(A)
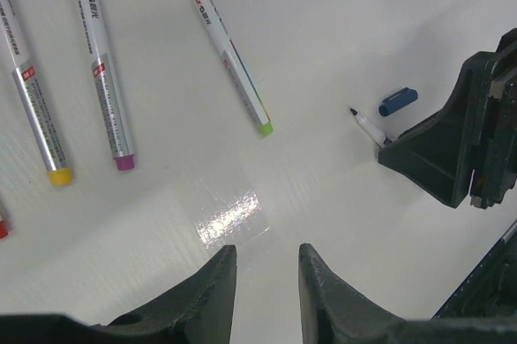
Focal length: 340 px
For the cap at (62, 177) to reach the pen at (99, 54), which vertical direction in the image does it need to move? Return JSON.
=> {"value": "up"}
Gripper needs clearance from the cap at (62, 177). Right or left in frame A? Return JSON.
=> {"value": "right"}
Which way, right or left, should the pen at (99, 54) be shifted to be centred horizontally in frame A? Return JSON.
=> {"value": "right"}
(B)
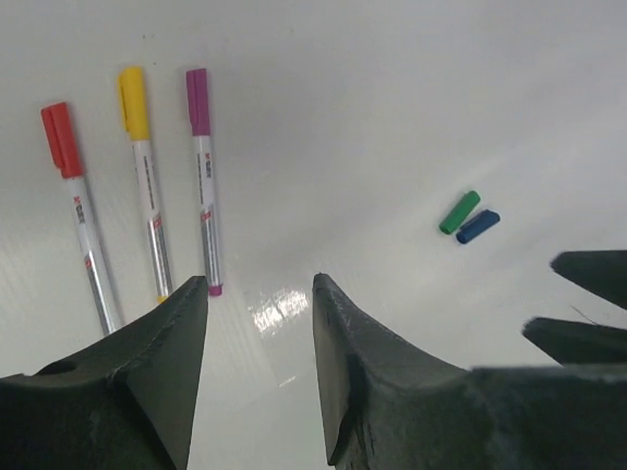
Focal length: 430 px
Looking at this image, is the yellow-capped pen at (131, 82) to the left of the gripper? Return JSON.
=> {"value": true}
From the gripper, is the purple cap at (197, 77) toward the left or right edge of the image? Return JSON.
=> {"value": "left"}
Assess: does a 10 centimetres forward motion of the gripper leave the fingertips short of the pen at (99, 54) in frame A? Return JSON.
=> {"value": false}
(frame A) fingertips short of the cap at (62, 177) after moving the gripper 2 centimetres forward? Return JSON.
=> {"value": true}
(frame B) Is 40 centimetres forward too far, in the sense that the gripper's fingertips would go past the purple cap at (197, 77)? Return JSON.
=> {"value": true}
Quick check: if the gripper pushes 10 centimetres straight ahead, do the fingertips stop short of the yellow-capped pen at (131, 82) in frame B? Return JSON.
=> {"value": true}
